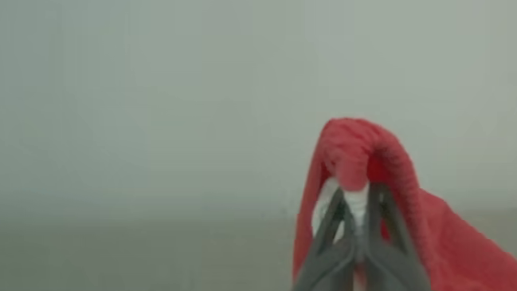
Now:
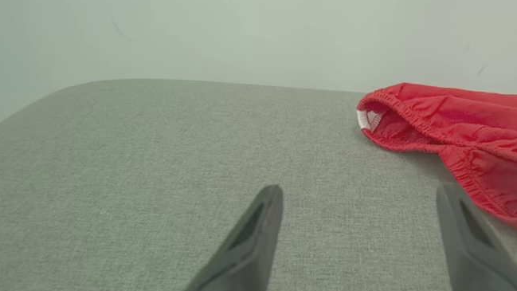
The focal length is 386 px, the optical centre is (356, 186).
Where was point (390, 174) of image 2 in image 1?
out of view
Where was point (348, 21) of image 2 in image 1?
[101, 109]
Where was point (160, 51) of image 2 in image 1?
out of view
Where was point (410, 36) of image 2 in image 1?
[199, 129]
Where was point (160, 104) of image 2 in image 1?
out of view
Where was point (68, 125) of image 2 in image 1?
out of view
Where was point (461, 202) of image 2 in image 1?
moved
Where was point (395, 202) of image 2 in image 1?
out of view
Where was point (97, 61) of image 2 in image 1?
out of view
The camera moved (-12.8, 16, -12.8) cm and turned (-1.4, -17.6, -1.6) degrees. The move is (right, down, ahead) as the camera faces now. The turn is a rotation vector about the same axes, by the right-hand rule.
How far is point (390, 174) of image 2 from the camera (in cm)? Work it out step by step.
Match in image 1: out of view, so can't triangulate
Depth ≈ 31.2 cm
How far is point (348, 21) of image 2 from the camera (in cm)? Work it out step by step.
Match in image 1: (101, 109)
Lens distortion: too large to triangulate
Depth ≈ 60.8 cm
